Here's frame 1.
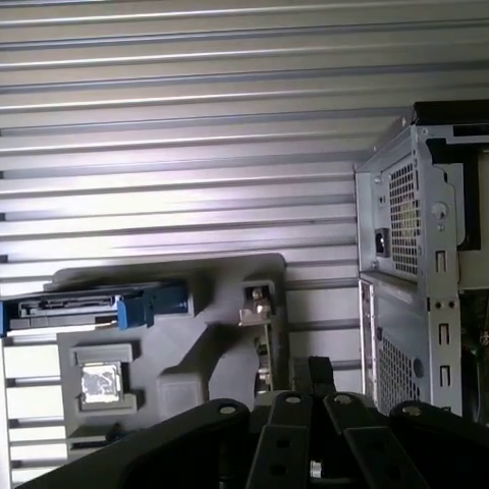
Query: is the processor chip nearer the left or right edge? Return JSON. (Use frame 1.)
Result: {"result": "left"}
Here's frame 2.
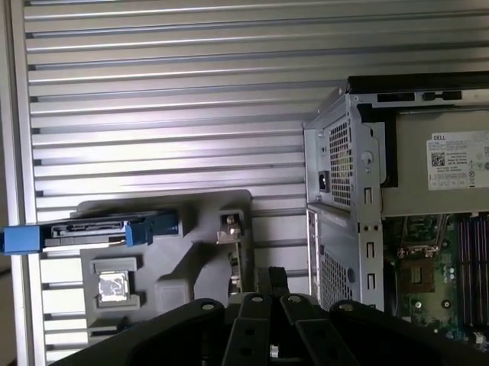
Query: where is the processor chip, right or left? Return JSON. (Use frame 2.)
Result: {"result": "left"}
